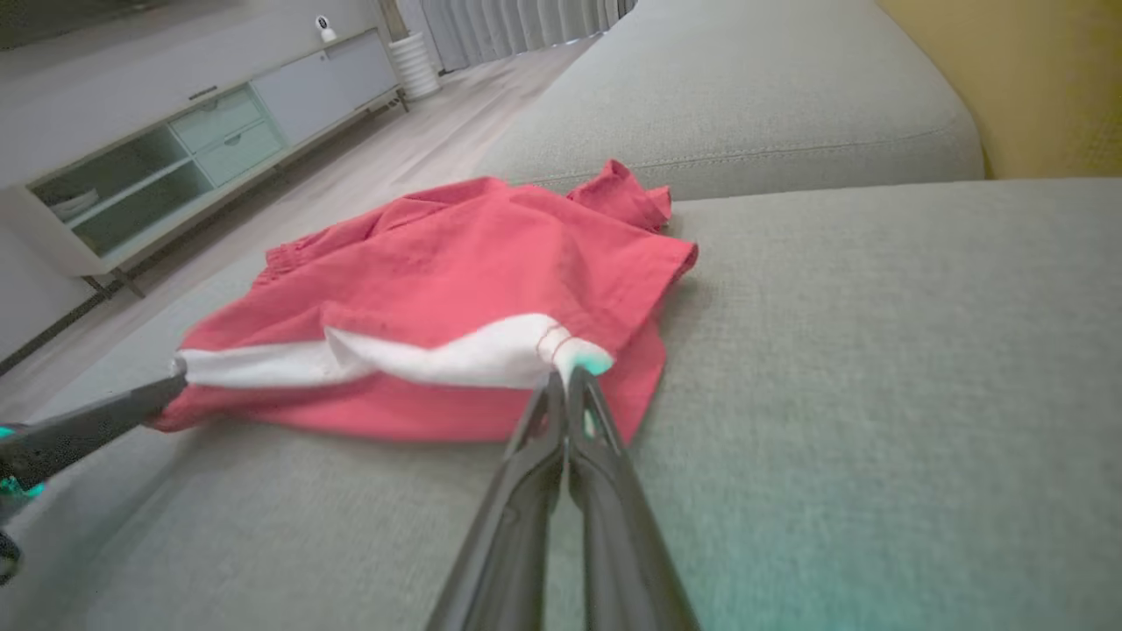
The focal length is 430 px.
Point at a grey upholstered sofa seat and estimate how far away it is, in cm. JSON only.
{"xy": [746, 97], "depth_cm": 43.6}
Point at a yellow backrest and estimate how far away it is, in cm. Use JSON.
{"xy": [1026, 53], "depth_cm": 32.1}
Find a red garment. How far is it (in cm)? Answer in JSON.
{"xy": [480, 251], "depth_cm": 19.6}
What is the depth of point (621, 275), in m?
0.178
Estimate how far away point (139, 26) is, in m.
1.770
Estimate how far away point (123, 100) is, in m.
1.742
